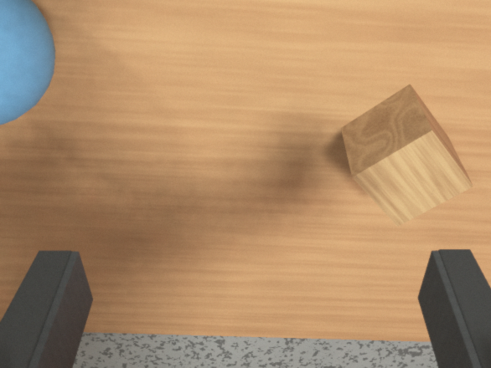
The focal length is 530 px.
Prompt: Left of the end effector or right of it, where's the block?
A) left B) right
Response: B

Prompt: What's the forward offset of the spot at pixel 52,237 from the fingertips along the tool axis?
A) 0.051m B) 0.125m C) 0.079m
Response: B

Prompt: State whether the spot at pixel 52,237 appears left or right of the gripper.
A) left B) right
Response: A

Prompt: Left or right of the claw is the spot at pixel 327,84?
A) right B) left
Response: A

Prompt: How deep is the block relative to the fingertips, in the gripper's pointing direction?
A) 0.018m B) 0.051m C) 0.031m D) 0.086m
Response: D

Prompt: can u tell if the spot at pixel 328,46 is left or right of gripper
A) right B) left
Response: A

